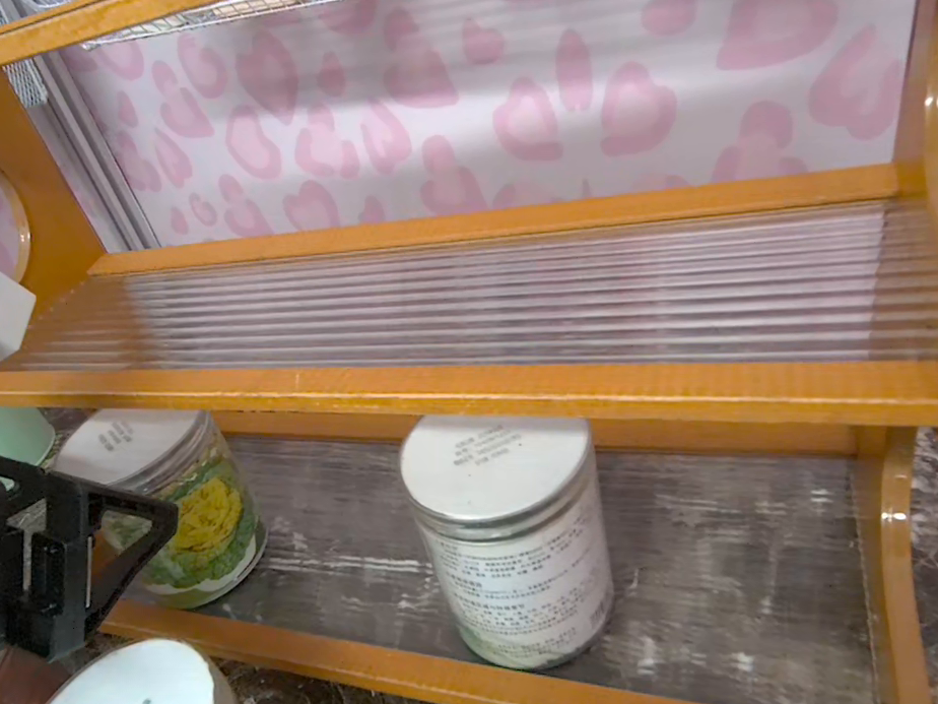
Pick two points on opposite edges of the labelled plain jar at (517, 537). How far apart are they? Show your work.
Real span ≈ 7.6 cm
Edges: (429, 551), (603, 524)
Span in the image = √((603 - 429)² + (551 - 524)²) = 176 px
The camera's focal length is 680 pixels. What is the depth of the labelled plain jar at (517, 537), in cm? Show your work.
Distance from the camera = focal length × real span / span in the image = 680 × 7.6 / 176 = 29.4 cm
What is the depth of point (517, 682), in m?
0.319
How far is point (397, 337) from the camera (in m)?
0.309
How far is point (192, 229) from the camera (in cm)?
81.9
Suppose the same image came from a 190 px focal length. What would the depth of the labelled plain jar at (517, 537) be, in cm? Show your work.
Distance from the camera = focal length × real span / span in the image = 190 × 7.6 / 176 = 8.2 cm
